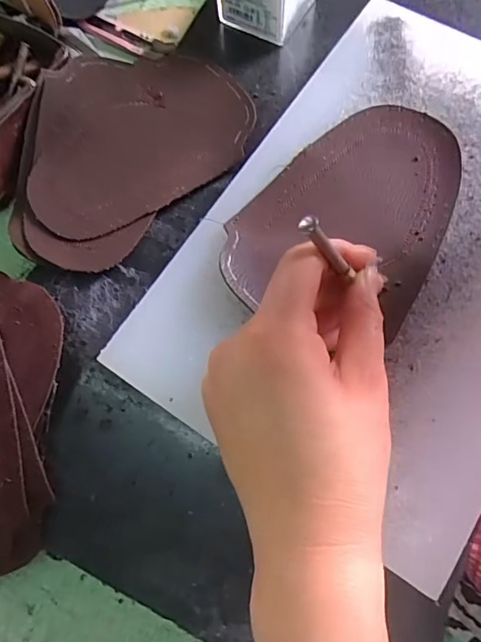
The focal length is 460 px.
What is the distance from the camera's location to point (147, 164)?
29.9 cm

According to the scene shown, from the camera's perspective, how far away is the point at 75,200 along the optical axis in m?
0.291

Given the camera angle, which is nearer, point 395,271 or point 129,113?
point 395,271

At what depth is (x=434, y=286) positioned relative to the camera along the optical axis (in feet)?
0.803

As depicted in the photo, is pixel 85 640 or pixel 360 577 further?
pixel 85 640

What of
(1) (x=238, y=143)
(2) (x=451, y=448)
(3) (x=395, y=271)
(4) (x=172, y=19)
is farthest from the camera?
(4) (x=172, y=19)

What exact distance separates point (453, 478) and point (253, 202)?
17.7 cm

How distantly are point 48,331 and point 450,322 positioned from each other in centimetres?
22.0

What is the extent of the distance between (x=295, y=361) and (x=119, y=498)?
5.94 inches

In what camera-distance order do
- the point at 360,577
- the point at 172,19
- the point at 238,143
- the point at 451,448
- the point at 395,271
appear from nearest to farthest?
the point at 360,577, the point at 451,448, the point at 395,271, the point at 238,143, the point at 172,19

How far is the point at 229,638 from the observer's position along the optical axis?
0.228 meters

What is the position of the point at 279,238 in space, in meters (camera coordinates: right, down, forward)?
(0.021, -0.046, 0.251)

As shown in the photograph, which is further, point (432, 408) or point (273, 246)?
point (273, 246)

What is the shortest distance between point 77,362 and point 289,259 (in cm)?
15.4

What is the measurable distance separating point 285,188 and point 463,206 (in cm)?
10.1

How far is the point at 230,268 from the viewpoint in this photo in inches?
9.48

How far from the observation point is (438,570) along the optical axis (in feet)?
0.674

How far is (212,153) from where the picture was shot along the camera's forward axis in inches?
11.84

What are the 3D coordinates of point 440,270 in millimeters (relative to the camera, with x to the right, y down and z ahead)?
(109, -27, 248)

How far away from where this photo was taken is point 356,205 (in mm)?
259

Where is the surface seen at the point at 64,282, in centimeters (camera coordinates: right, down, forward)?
(-11.1, -2.4, 28.7)

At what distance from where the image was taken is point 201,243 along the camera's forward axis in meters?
0.256

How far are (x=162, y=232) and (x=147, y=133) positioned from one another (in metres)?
0.071
